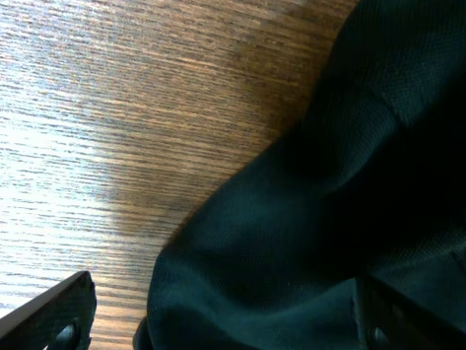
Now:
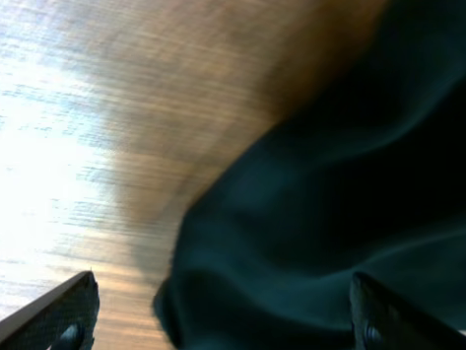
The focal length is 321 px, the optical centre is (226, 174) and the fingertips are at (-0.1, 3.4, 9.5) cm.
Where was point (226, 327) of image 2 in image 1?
out of view
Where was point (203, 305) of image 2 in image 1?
[182, 340]
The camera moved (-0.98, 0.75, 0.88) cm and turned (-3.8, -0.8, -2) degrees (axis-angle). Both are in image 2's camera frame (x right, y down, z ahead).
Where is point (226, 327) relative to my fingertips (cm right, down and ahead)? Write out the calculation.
In image 1: out of view, so can't triangulate
Depth by eye ≈ 12.8 cm
Right of the camera = (x - centre x) · depth / focal length = (226 - 226) · 12.8 / 321 = 0.0 cm
Down from the camera = (y - centre y) · depth / focal length = (327 - 174) · 12.8 / 321 = 6.1 cm
Offset = (right, down, depth) - fingertips = (0.0, 6.1, 12.8) - (-0.1, 3.4, 9.5) = (0.1, 2.7, 3.3) cm
Is that point where the fingertips would close? no
